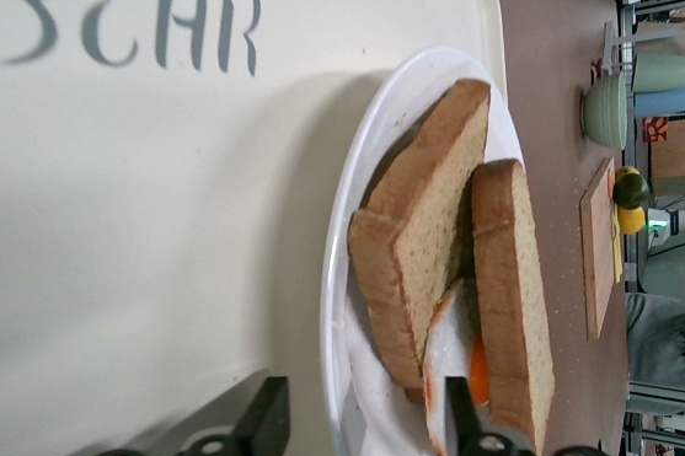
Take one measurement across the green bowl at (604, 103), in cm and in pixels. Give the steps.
Actual size ~ 10.2 cm
Opposite edges: (603, 78), (603, 145)
Size in the image = 145 - 78 = 67 px
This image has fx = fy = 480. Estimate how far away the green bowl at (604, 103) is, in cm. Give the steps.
Depth = focal length * actual size / size in the image = 480 * 10.2 / 67 = 73.1 cm
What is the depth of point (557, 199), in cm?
59.3
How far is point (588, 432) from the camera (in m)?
0.775
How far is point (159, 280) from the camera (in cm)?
13.1
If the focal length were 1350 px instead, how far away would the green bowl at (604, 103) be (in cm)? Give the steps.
Depth = focal length * actual size / size in the image = 1350 * 10.2 / 67 = 205.5 cm
